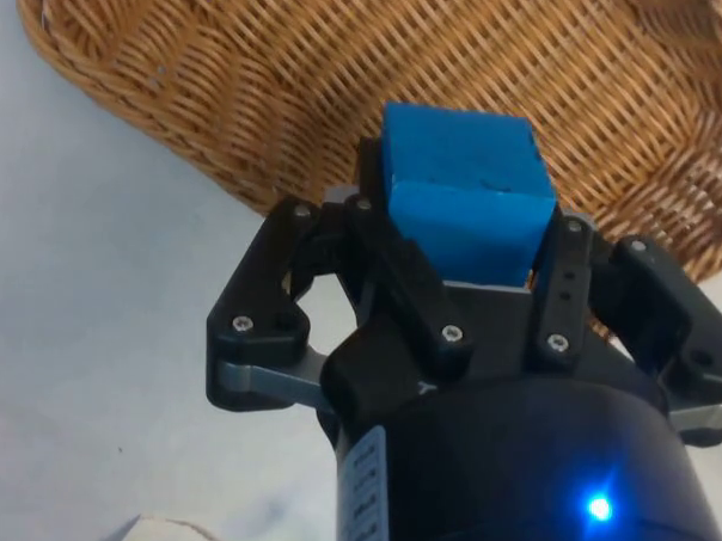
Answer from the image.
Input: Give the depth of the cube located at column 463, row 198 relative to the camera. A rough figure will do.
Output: 18 centimetres
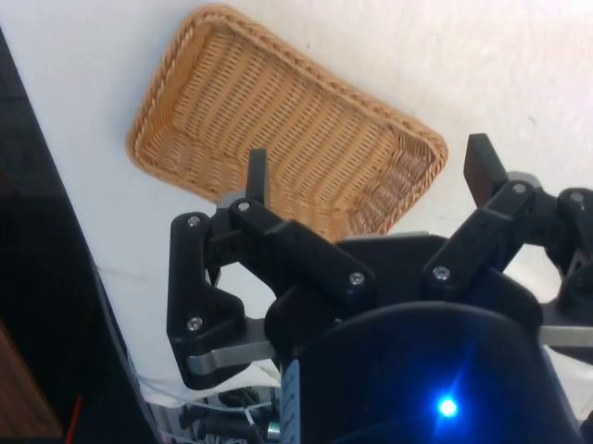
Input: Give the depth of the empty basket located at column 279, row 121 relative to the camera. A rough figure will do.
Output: 60 centimetres
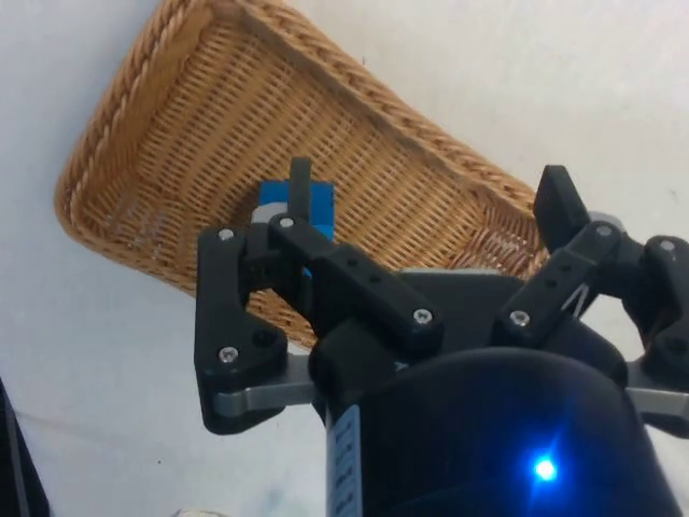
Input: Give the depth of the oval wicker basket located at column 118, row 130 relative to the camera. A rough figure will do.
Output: 38 centimetres
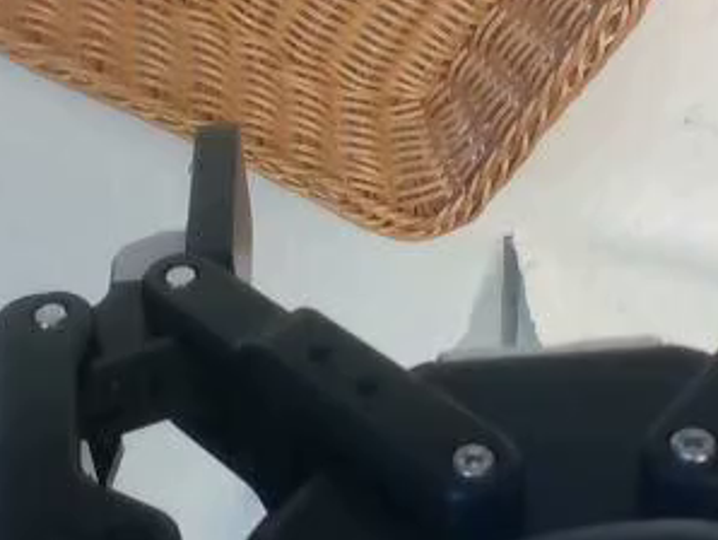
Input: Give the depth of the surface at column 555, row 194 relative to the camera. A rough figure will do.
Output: 70 centimetres
